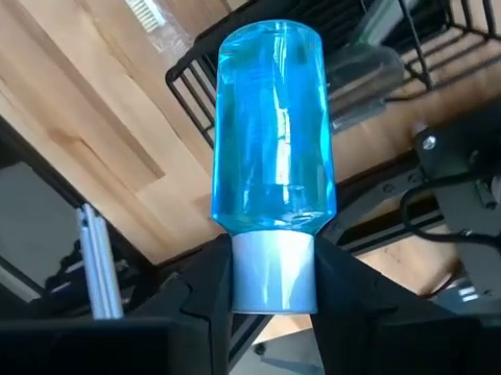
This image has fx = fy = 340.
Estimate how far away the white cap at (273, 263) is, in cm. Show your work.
Real size: about 2.0 cm
Endpoints: (273, 230), (275, 313)
Size in pixels = sqrt((275 - 273)^2 + (313 - 230)^2) = 83 px
Distance = focal length * real size / size in pixels = 340 * 2.0 / 83 = 8.2 cm
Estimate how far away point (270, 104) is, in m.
0.09
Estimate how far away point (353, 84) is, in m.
0.18
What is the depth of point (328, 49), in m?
0.23
